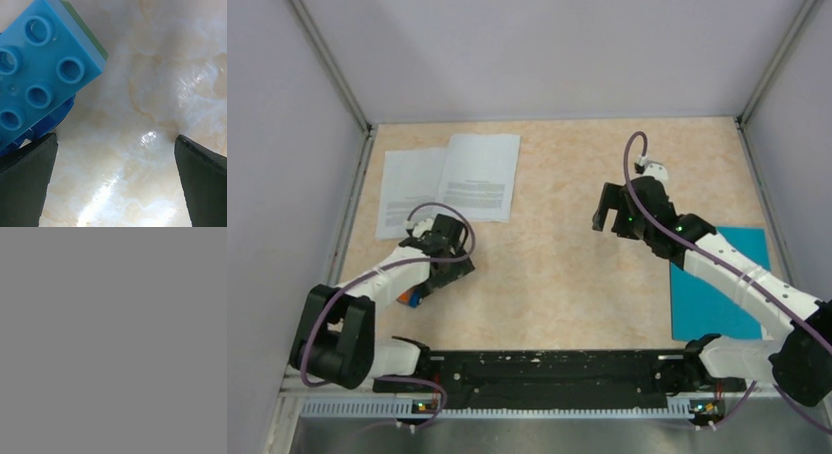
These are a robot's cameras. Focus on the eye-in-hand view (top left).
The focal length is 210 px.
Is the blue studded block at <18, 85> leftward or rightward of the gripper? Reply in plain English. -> For alignment with the blue studded block at <18, 85>, the direction of travel is left.
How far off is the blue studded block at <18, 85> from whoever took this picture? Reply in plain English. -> Along the camera's viewing axis, the blue studded block at <18, 85> is 8.7 centimeters out.
